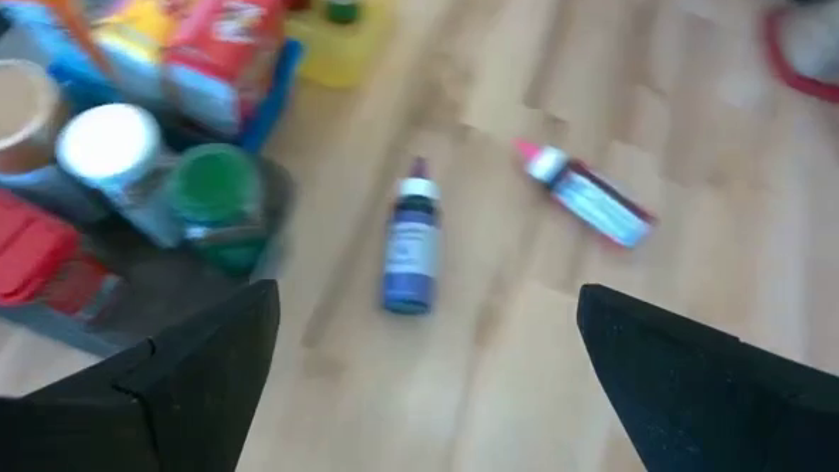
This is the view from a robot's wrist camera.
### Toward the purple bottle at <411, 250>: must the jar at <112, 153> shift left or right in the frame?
right

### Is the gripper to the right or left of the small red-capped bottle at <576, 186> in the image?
left

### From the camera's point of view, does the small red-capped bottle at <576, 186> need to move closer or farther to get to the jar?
closer

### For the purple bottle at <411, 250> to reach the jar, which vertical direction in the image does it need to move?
up

